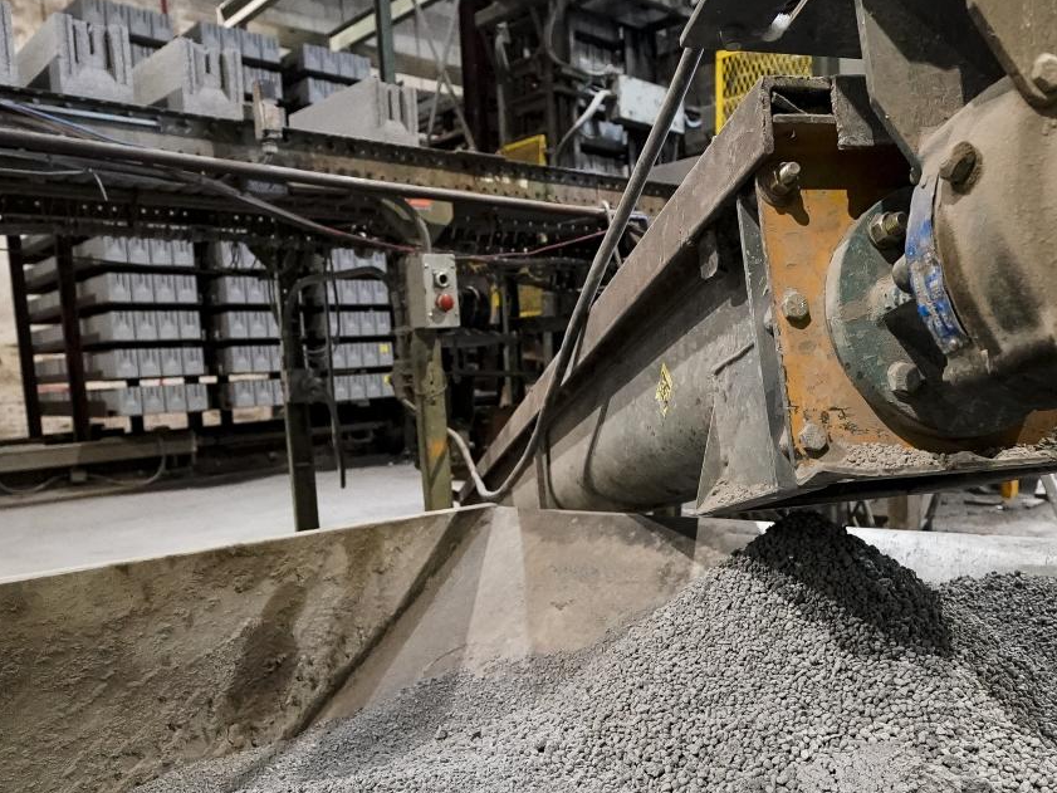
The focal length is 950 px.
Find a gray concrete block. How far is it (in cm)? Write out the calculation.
Pixel: (366, 113)
Opposite edges: (290, 114), (419, 112)
Apparent size = √((419 - 290)² + (114 - 112)²) = 129 px
Real size ≈ 45.0 cm
Distance = focal length · real size / apparent size = 950 · 45.0 / 129 = 331.4 cm
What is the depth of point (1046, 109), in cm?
96.5
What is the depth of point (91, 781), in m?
1.546
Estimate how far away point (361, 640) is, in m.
1.829
